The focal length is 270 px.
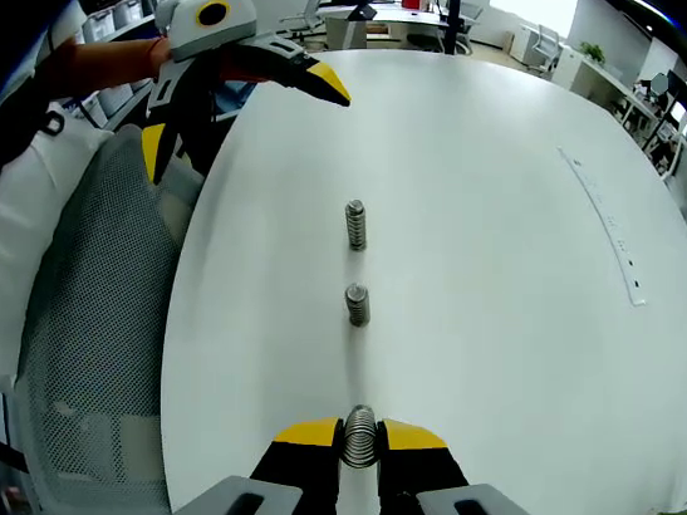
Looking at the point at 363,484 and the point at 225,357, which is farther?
the point at 225,357

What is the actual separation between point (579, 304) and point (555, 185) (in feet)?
0.603

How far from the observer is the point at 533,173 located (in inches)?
11.60

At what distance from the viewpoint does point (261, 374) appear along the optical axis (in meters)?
0.200

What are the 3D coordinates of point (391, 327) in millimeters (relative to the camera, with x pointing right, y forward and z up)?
(39, 212, -57)

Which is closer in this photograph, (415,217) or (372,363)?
(372,363)

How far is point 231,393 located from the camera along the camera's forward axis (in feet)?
0.633

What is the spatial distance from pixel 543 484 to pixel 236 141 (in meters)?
0.574

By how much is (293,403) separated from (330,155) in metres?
0.282

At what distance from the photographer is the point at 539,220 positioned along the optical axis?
255 mm

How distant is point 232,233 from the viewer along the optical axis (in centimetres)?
27.5

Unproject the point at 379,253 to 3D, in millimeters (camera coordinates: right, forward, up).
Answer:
(34, 247, 4)

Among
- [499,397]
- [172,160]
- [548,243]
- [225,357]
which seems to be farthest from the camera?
[172,160]

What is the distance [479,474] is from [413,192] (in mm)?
283

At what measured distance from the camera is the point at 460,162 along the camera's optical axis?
0.304m

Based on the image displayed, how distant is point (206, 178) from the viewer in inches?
12.98

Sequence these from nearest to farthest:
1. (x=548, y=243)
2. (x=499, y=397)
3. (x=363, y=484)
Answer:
1. (x=363, y=484)
2. (x=499, y=397)
3. (x=548, y=243)

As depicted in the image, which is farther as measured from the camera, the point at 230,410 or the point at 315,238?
the point at 315,238

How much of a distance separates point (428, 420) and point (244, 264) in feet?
0.722

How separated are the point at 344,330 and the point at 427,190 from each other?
179mm

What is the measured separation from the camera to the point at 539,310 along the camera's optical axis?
0.670 feet

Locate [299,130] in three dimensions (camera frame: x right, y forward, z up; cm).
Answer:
(-6.5, 35.9, 19.0)

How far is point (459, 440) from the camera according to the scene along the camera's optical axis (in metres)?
0.160
